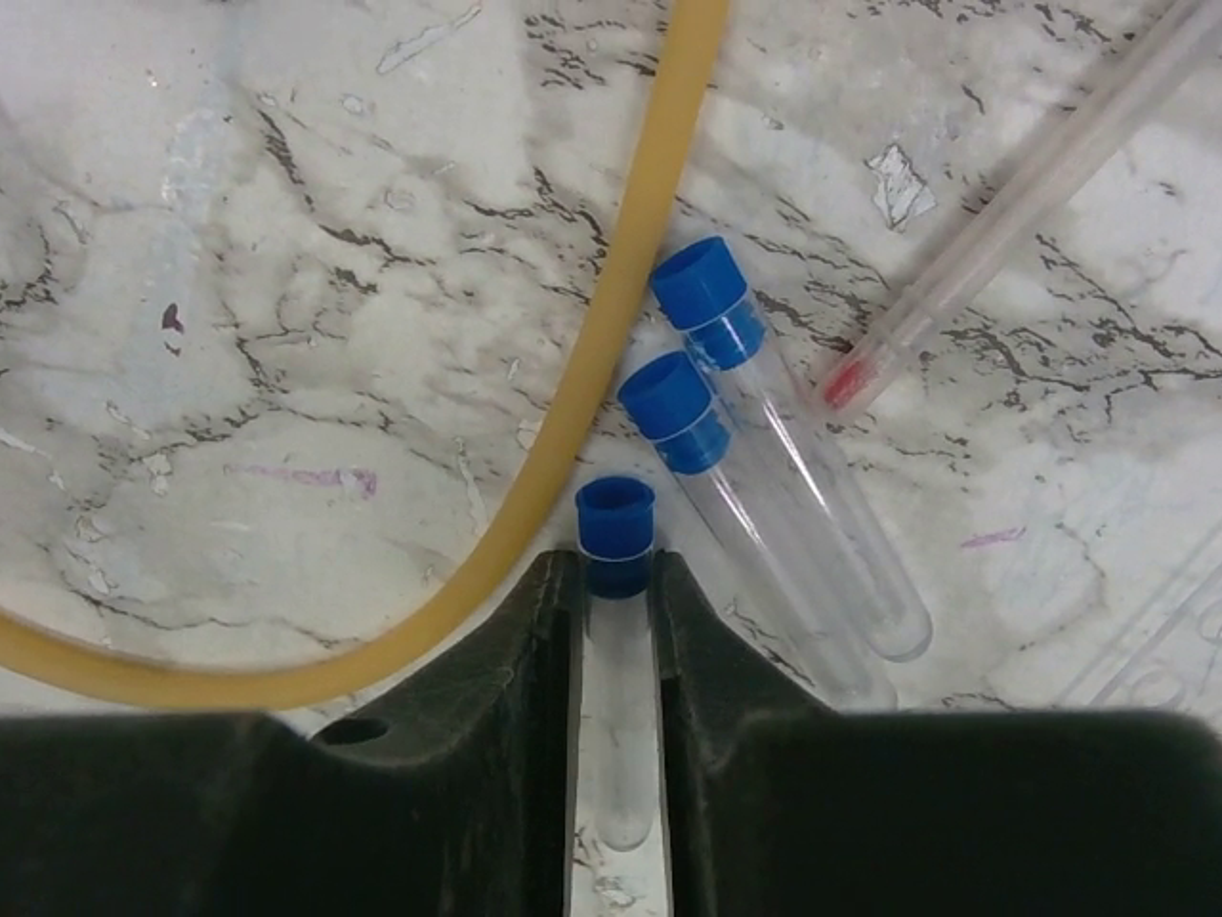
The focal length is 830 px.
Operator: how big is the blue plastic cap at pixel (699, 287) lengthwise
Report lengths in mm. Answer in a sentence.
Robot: The overall length of the blue plastic cap at pixel (699, 287) works out to 19 mm.
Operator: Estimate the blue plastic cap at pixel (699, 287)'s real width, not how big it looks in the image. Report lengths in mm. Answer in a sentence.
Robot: The span of the blue plastic cap at pixel (699, 287) from edge to edge is 12 mm.
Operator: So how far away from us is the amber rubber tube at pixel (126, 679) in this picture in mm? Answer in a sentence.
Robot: The camera is separated from the amber rubber tube at pixel (126, 679) by 163 mm.
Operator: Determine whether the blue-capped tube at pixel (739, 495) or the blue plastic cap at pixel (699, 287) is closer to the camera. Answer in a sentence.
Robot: Of the two, the blue-capped tube at pixel (739, 495) and the blue plastic cap at pixel (699, 287), the one nearest the camera is the blue plastic cap.
